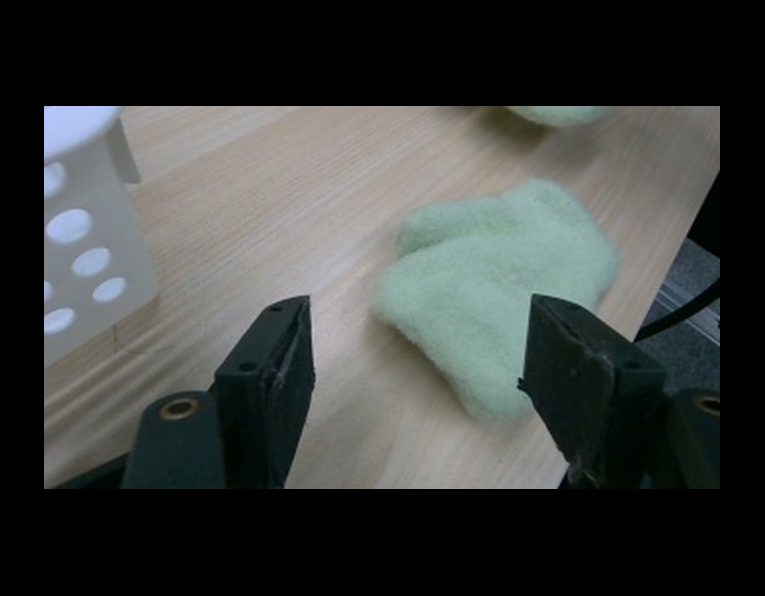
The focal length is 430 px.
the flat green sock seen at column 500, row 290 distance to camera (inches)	6.3
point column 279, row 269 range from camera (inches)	6.5
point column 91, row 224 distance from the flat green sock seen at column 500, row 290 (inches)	5.1
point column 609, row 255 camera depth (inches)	7.6
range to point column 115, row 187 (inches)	3.8
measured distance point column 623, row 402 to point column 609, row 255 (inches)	5.7
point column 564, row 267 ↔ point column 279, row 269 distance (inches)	4.7
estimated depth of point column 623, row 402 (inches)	2.6
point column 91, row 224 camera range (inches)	3.9
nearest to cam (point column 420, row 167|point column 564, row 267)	point column 564, row 267
